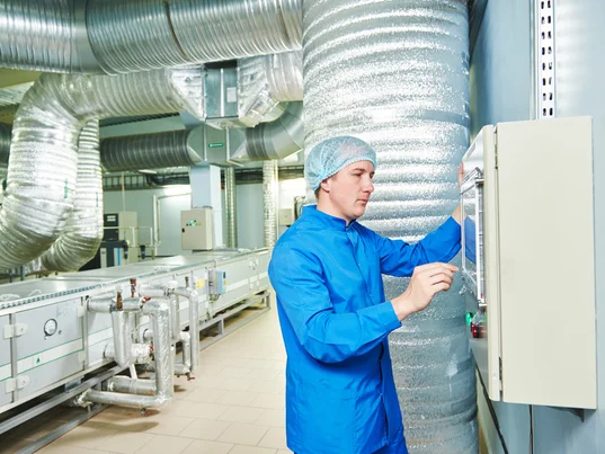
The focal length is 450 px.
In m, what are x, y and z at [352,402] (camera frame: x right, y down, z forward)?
(0.13, 0.46, 1.19)

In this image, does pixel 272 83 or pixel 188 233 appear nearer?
pixel 272 83

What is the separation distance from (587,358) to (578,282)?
14 cm

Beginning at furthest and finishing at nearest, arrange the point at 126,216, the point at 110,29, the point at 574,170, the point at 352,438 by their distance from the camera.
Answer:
the point at 126,216 > the point at 110,29 > the point at 352,438 > the point at 574,170

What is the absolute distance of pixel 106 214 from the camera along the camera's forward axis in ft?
23.6

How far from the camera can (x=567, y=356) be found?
830mm

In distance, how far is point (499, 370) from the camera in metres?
0.88

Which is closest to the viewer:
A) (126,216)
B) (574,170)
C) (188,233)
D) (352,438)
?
(574,170)

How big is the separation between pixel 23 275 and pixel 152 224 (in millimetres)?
6354

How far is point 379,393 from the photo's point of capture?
125 centimetres

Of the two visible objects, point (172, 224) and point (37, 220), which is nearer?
point (37, 220)

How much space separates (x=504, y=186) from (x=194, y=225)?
4678 millimetres

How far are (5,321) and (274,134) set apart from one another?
135 inches

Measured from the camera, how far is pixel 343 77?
148 cm

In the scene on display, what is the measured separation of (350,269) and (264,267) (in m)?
4.61

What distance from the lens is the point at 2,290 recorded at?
268cm

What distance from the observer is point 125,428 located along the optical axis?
8.81 feet

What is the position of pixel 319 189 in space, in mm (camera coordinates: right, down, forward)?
(50, -112, 1364)

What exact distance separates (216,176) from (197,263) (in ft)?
5.50

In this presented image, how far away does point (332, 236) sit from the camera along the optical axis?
1.26 metres

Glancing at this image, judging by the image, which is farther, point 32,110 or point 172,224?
point 172,224

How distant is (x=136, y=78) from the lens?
3.53m

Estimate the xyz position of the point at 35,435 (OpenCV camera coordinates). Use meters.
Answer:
(-1.56, 1.22, 2.62)
